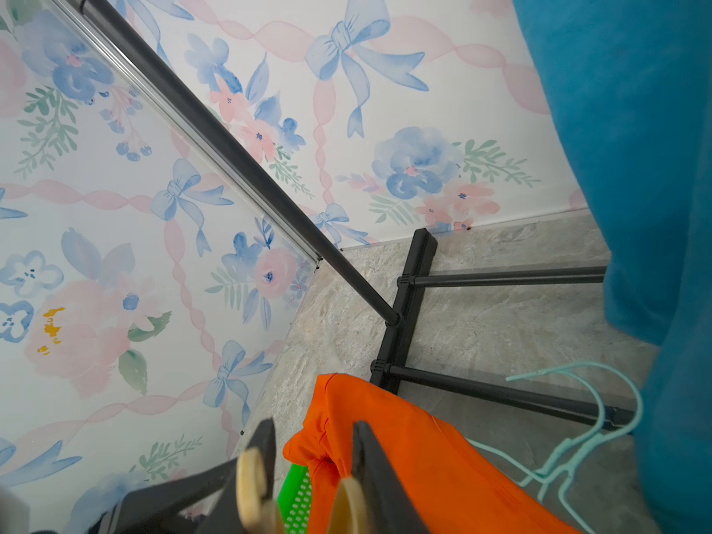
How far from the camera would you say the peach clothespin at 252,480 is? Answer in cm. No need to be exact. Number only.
6
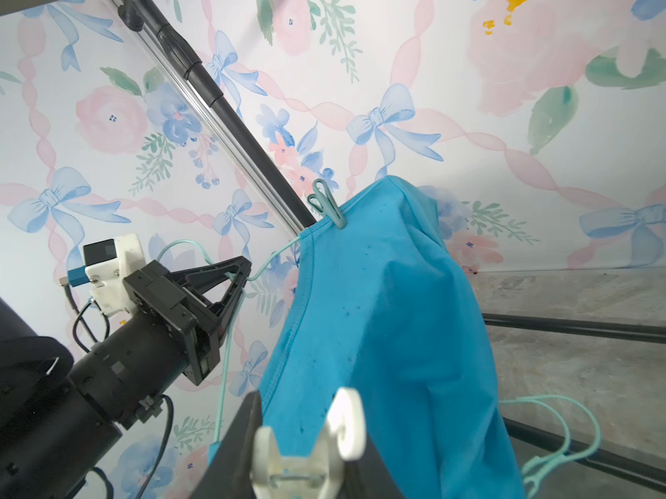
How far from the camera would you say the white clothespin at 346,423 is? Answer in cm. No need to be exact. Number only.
7
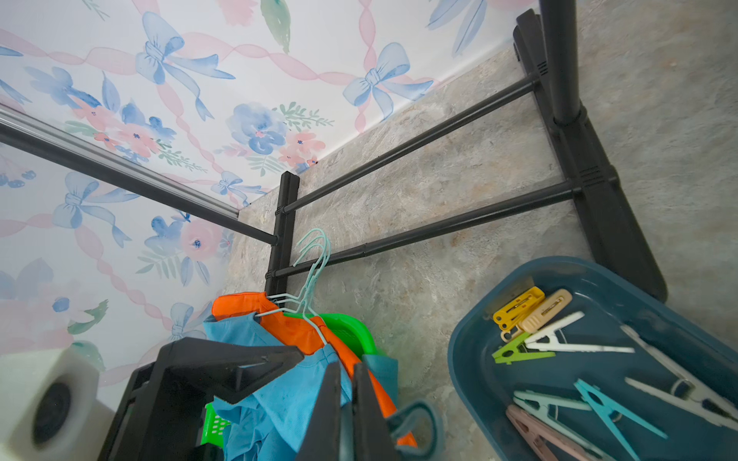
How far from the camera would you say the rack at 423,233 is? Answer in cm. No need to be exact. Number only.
38
